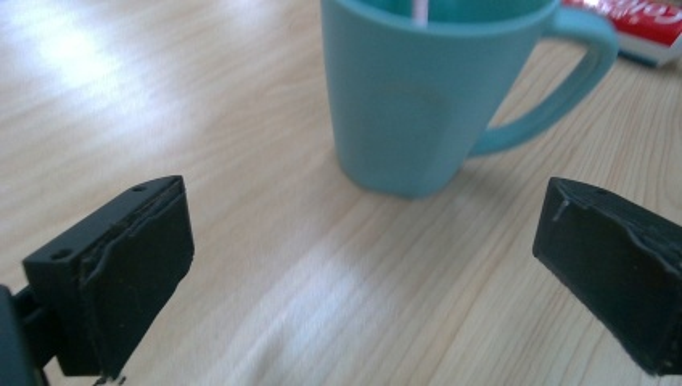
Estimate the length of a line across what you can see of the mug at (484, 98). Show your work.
Physical size ~ 11.1 cm
Edges: (328, 98), (583, 98)
Size in the image = 583 - 328 = 255 px
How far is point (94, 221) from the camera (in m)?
0.064
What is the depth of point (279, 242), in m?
0.172
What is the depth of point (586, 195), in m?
0.074
